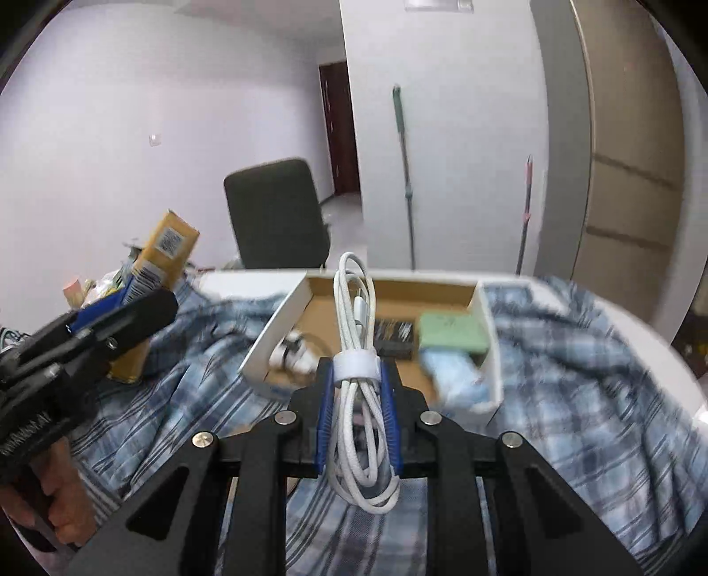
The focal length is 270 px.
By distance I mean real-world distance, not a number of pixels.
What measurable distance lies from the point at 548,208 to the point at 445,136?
23.49 inches

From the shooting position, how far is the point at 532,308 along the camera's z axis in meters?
0.311

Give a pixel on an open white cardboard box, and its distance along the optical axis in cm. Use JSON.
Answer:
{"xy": [283, 328], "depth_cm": 32.4}

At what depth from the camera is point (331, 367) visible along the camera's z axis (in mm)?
113

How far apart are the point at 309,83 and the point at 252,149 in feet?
5.726

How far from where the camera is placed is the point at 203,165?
1.694 m

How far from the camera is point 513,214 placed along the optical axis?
3.744 ft

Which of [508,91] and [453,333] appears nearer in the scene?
[453,333]

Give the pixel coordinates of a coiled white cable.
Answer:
[356,354]

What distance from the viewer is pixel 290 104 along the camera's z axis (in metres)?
2.609

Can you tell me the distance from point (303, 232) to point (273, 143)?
2.041 m

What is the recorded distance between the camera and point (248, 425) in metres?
0.235

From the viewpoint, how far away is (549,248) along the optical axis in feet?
3.339

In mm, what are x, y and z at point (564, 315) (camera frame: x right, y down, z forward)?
(264, 24, 262)

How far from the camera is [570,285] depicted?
1.141ft

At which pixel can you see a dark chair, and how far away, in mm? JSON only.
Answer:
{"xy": [277, 219], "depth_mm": 1028}

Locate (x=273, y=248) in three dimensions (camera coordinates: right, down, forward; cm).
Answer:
(-33.2, -19.9, 110.6)

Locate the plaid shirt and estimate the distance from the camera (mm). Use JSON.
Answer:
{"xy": [575, 398], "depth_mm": 200}

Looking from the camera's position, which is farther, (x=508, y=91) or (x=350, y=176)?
(x=350, y=176)

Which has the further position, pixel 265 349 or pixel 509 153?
pixel 509 153

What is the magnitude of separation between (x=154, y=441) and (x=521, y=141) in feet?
4.975
